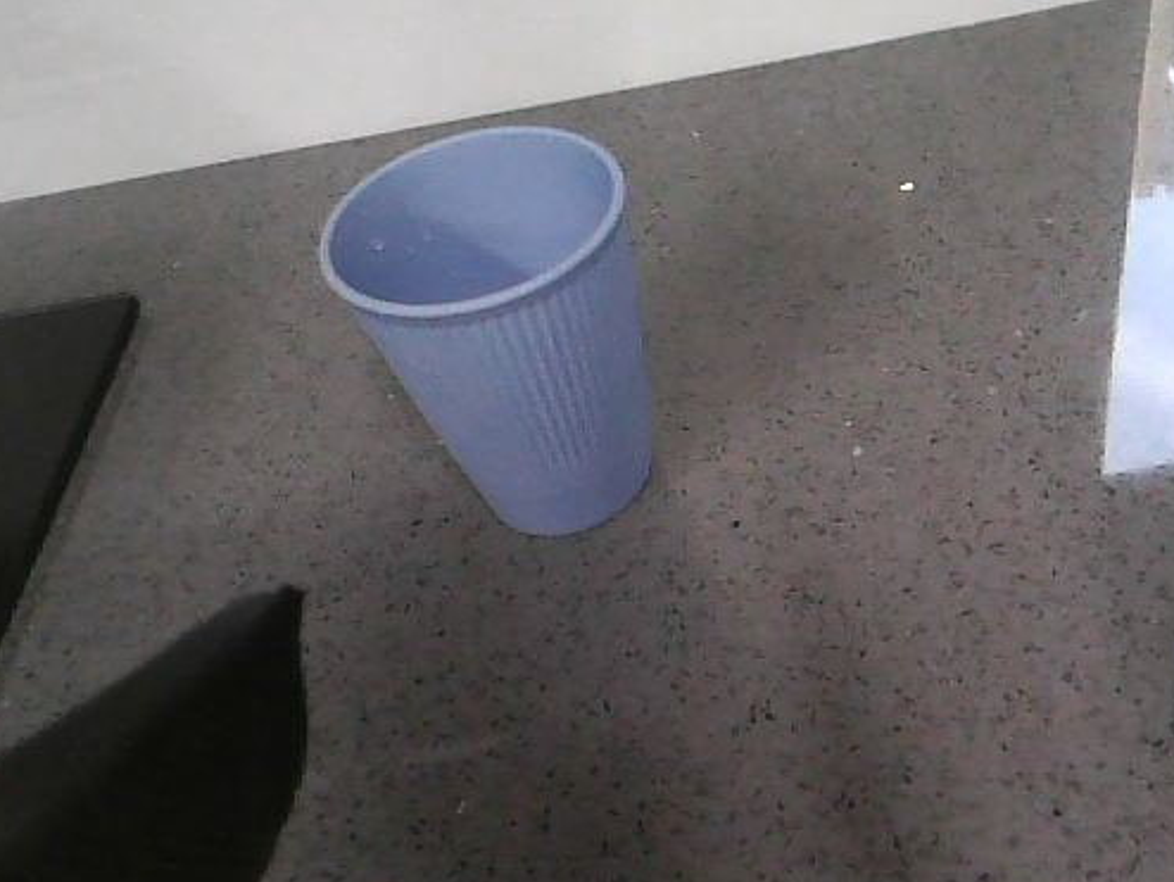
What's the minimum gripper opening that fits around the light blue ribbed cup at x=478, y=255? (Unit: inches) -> 2.8 in
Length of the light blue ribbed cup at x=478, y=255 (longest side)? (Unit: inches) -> 4.6 in
